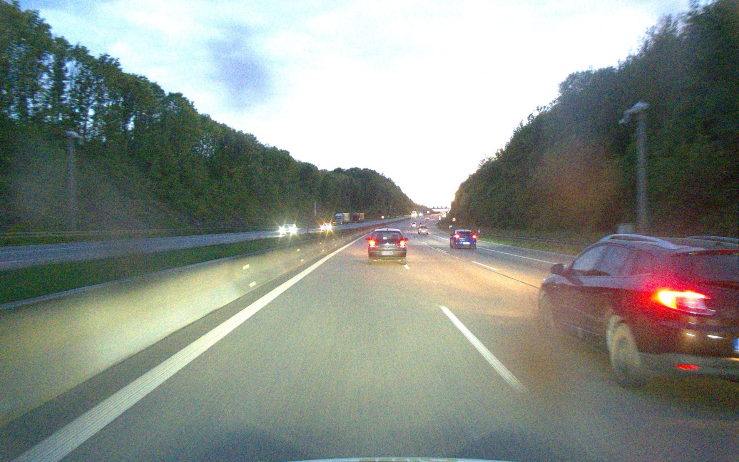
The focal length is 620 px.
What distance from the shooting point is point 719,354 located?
4.53 metres

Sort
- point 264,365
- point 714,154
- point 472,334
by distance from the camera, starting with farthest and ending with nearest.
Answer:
point 714,154
point 472,334
point 264,365

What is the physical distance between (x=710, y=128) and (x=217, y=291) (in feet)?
150

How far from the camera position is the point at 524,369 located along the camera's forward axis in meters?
6.89

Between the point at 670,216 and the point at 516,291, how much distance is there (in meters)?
38.8

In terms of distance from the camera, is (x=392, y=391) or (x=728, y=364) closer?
(x=728, y=364)

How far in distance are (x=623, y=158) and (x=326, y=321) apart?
207 ft

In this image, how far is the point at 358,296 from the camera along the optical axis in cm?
1374

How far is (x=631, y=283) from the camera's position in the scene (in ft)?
21.3

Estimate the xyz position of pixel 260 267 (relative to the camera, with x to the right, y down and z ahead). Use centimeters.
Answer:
(-308, 104, 1667)

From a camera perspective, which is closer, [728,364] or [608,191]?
[728,364]

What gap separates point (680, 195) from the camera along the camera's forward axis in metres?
40.2

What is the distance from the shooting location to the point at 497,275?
20555mm

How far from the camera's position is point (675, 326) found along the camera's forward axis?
17.3 ft

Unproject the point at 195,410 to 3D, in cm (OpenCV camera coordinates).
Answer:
(-148, 144, 512)

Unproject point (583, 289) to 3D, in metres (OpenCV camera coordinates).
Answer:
(2.51, 0.72, 7.52)

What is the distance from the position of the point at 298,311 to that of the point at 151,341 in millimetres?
3725

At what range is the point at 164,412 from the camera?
5.12 m

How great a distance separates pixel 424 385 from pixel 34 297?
3689 millimetres

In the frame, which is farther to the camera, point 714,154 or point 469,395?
point 714,154

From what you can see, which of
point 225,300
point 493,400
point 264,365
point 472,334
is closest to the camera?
point 493,400

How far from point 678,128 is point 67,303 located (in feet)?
179

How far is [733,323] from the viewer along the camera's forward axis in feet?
14.8
